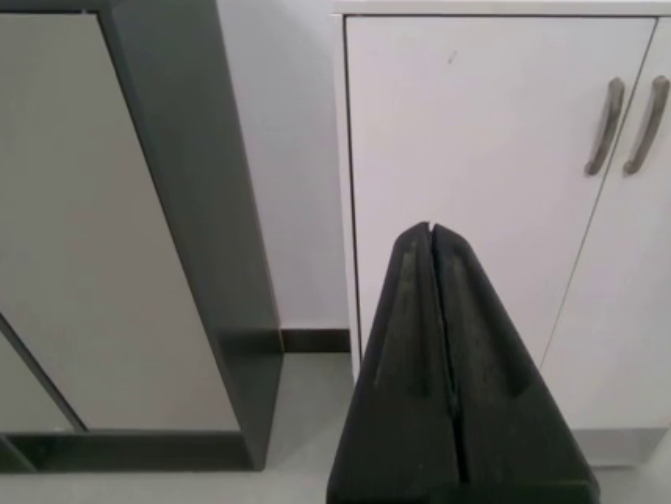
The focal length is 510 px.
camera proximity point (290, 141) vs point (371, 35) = Point (371, 35).
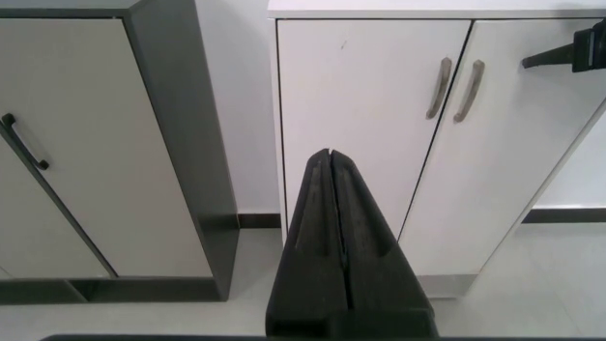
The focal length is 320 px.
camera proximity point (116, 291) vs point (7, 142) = Point (7, 142).
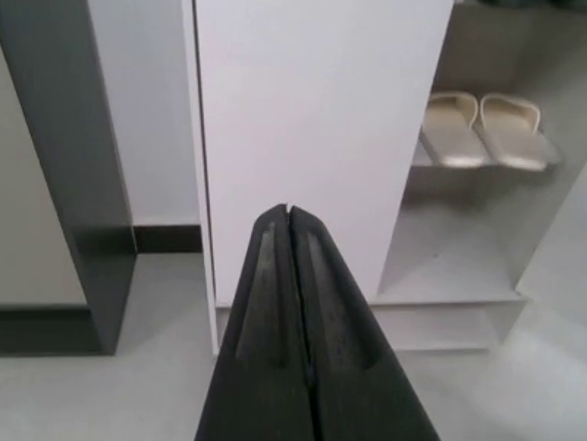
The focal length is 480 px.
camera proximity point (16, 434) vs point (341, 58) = Point (341, 58).
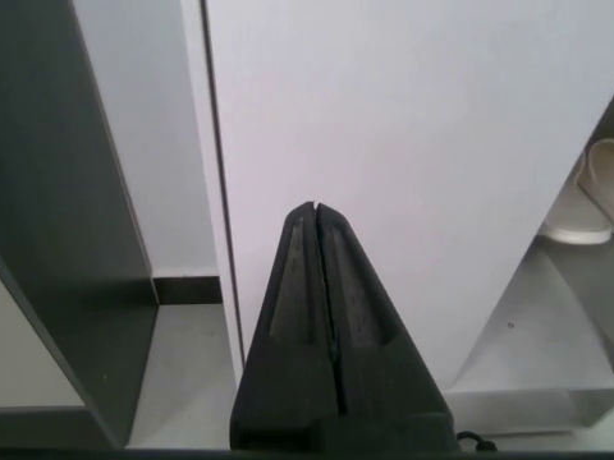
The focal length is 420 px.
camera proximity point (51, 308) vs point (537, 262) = Point (51, 308).
